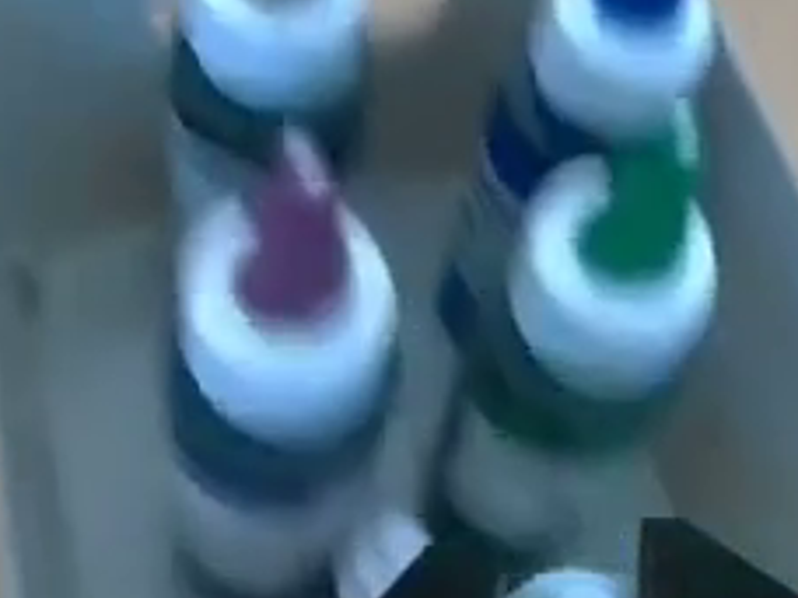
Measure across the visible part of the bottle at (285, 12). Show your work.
Real span ≈ 2.7 cm
Endpoints: (180, 12), (365, 12)
Span in pixels = 365 - 180 = 185 px
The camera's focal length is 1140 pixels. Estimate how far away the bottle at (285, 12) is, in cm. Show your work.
Depth = focal length × real span / span in pixels = 1140 × 2.7 / 185 = 16.6 cm
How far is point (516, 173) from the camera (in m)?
0.190
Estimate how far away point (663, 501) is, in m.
0.250
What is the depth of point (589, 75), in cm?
17.4
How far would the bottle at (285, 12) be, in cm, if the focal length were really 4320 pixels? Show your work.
Depth = focal length × real span / span in pixels = 4320 × 2.7 / 185 = 63.0 cm
